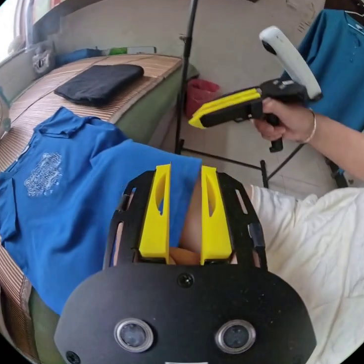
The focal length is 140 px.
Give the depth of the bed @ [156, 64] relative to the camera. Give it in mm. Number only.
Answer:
681
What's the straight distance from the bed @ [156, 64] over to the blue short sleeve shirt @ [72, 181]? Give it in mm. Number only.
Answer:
844
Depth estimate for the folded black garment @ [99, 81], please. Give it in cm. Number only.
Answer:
44.7
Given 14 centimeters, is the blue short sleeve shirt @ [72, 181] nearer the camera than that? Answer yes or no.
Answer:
no
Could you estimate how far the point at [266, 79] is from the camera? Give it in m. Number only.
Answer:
0.956
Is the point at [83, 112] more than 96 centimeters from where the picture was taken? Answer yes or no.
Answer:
no
